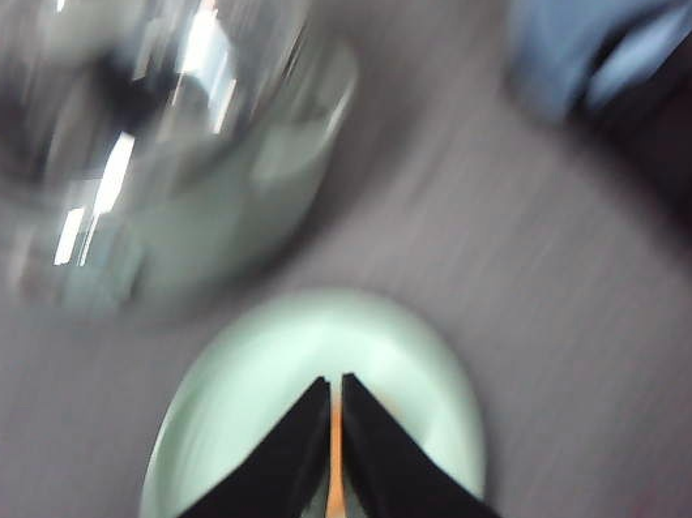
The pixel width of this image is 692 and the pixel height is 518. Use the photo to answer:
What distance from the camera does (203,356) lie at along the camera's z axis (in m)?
0.425

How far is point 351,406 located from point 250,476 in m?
0.031

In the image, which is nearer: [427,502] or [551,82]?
[427,502]

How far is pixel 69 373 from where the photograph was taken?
429 mm

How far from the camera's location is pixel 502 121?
49.6 cm

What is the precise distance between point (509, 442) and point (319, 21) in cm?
42.5

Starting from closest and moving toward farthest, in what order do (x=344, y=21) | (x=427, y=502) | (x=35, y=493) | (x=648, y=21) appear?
(x=427, y=502)
(x=35, y=493)
(x=648, y=21)
(x=344, y=21)

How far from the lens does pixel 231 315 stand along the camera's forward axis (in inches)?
17.25

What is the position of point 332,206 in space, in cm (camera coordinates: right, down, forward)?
(-1.1, -4.2, 47.5)

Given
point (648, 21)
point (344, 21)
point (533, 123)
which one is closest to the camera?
point (648, 21)

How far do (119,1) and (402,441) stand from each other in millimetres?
352

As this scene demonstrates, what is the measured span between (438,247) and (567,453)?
0.165 metres

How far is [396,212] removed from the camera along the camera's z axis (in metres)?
0.466

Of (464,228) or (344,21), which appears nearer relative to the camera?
(464,228)

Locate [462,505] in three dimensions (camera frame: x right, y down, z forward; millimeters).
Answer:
(15, 32, 77)

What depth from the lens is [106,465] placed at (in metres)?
0.395

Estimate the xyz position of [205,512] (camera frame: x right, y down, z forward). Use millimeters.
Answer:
(-18, 32, 75)

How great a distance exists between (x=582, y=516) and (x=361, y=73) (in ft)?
1.288

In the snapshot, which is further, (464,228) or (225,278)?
(464,228)

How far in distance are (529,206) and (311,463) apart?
401 millimetres

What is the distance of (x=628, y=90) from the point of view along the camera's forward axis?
46.5cm

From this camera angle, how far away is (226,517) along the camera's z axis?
0.074 m

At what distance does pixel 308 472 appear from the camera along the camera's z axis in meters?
0.085
